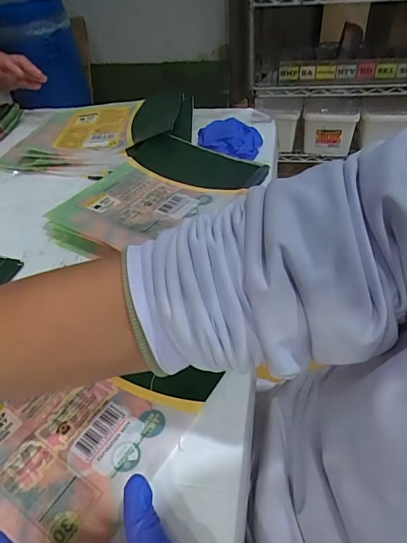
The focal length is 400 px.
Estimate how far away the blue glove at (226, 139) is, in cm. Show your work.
Edges: (199, 129), (259, 149)
Real span ≈ 9.3 cm
Span in the image = √((259 − 199)² + (149 − 129)²) = 63 px
Distance = focal length × real span / span in the image = 400 × 9.3 / 63 = 59.0 cm
